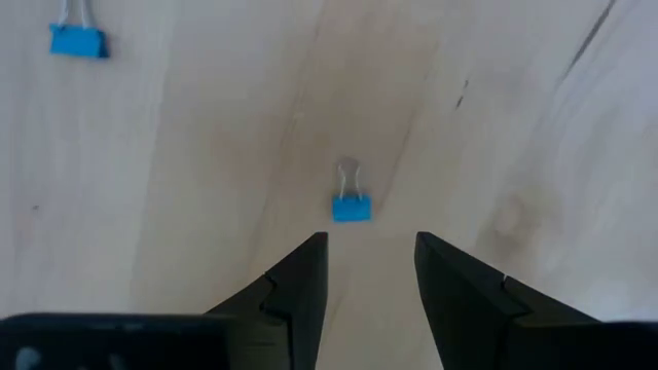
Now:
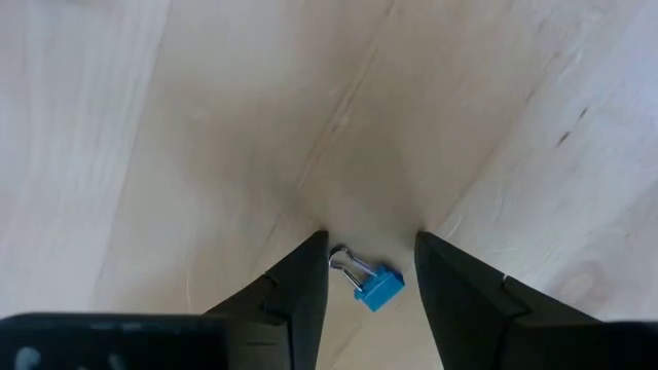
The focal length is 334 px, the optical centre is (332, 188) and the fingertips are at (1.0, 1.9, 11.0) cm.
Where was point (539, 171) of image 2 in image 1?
[449, 129]
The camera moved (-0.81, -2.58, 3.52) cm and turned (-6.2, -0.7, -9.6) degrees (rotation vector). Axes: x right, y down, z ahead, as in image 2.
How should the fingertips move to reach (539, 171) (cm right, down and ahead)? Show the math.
In image 1: (449, 129)
Lens distortion: small
Without the rotation = (449, 129) rotated by (6.2, 0.7, 9.6) degrees = (468, 112)
Disparity in x = 468 - 539 = -71 px
Pixels from centre = 468 - 332 = 136 px
Depth = (focal length × move right - pixels from centre × move ahead) / disparity = (334 × (-0.81) - 136 × 3.52) / (-71) = (-270.54 - 478.72) / (-71) = -749.26 / (-71) = 10.6 cm
Right of the camera = (x - centre x) × depth / focal length = (539 - 332) × 10.6 / 334 = 6.6 cm
Down from the camera = (y - centre y) × depth / focal length = (171 - 188) × 10.6 / 334 = -0.5 cm
Offset = (right, down, depth) - fingertips = (6.6, -0.5, 10.6) - (1.0, 1.9, 11.0) = (5.6, -2.4, -0.4) cm
Would closing now pinch that exact spot? no
